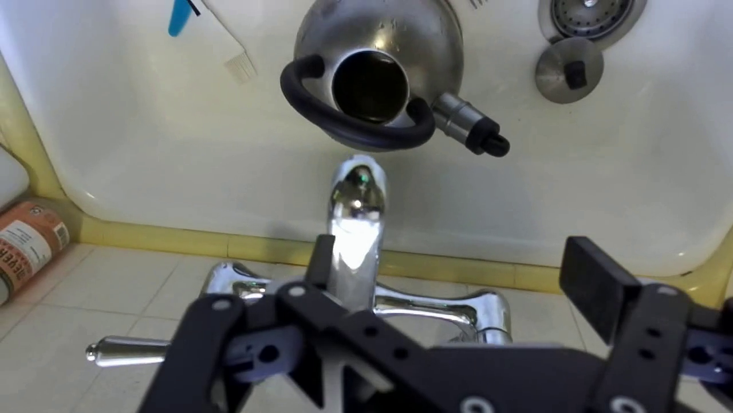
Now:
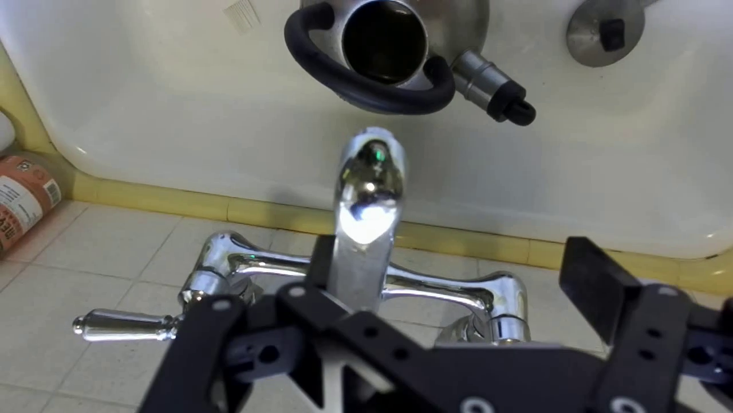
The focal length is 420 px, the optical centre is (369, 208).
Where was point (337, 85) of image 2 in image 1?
[329, 125]
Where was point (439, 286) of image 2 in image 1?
[426, 305]
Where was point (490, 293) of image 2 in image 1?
[473, 309]
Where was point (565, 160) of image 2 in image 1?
[544, 190]
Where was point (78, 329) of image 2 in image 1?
[90, 356]
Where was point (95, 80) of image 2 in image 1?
[104, 130]
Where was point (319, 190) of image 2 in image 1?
[314, 225]
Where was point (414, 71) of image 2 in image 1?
[398, 112]
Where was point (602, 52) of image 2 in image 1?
[568, 90]
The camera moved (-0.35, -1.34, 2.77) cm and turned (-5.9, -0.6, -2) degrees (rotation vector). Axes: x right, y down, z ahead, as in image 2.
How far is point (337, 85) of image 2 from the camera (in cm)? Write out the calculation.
Match in image 1: (329, 125)
Lens distortion: small
With the camera's turn undone = (329, 125) rotated by (5.9, 0.6, 2) degrees = (336, 78)
Disparity in y = 78 - 85 = -7 px, too small to triangulate
Depth ≈ 28.6 cm
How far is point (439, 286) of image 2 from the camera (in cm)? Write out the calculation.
Match in image 1: (426, 305)
Lens distortion: small
With the camera's turn undone = (426, 305) rotated by (5.9, 0.6, 2) degrees = (427, 262)
Disparity in y = 262 - 286 = -24 px
Pixels from centre = 262 - 208 = 54 px
Depth = (focal length · move down - pixels from centre · move ahead) / disparity = (420 · (-1.34) - 54 · 2.77) / (-24) = (-562.8 - 149.58) / (-24) = -712.38 / (-24) = 29.7 cm
